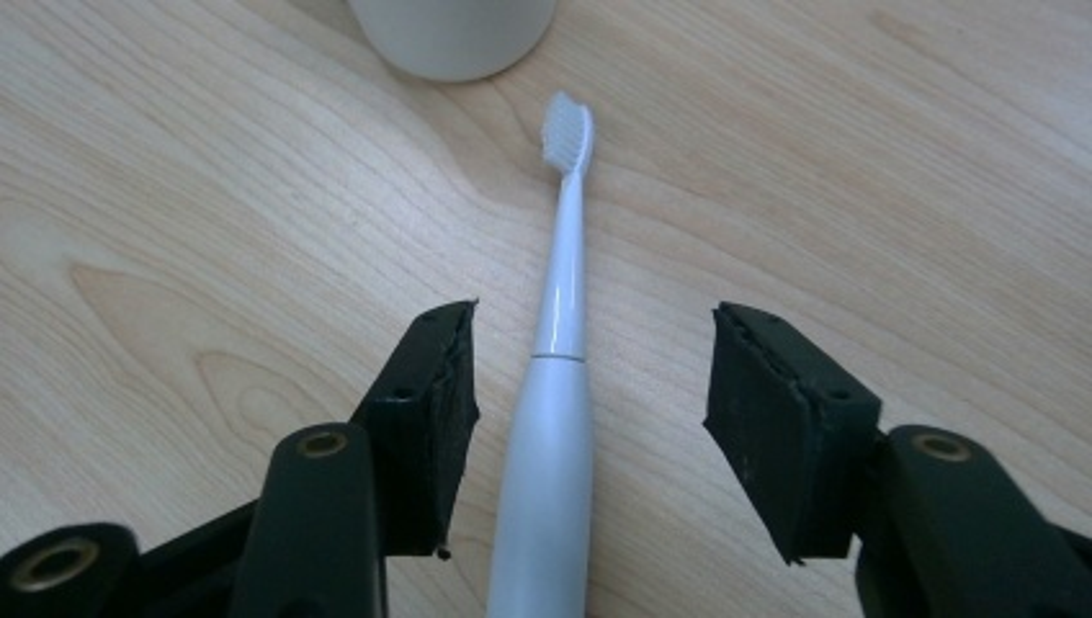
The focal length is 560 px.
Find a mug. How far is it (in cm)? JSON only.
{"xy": [449, 39], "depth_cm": 17.1}
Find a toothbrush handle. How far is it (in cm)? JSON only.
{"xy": [544, 521], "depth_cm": 14.0}
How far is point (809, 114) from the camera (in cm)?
18.4
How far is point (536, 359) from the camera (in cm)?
15.7
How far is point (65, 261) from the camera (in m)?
0.185
